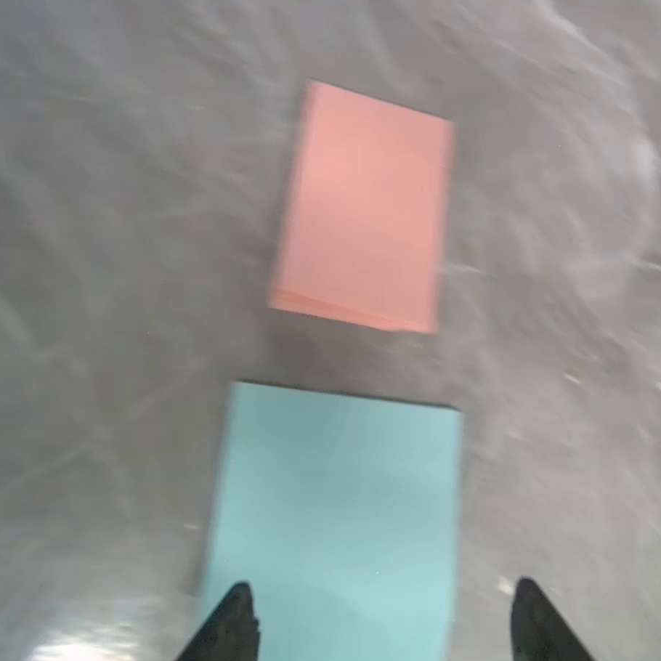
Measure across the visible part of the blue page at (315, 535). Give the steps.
Actual span ≈ 7.8 cm
Edge pixels: (212, 522), (456, 553)
Span in pixels = √((456 − 212)² + (553 − 522)²) = 246 px
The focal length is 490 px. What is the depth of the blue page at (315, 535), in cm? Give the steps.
Depth = focal length × actual span / span in pixels = 490 × 7.8 / 246 = 15.5 cm
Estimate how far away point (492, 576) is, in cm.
16.6
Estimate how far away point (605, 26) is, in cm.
20.9
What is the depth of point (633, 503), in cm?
18.2
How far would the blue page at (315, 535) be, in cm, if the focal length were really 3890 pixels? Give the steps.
Depth = focal length × actual span / span in pixels = 3890 × 7.8 / 246 = 123.3 cm
